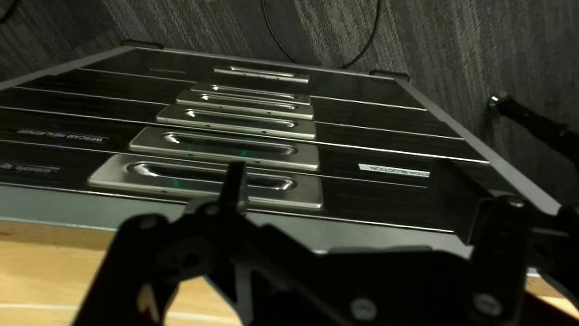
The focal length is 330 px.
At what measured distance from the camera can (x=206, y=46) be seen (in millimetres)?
1136
